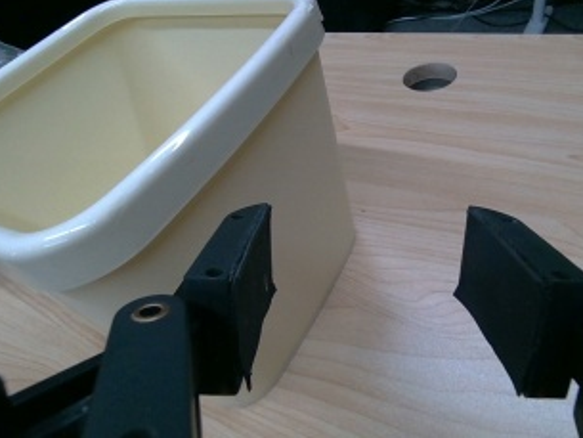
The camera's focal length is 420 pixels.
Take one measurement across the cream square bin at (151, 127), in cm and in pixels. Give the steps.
Real size ≈ 20.7 cm
Edge pixels: (14, 63), (352, 238)
Size in pixels = √((352 − 14)² + (238 − 63)²) = 381 px
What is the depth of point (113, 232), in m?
0.113
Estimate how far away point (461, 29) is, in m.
1.757
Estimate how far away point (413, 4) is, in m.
2.023
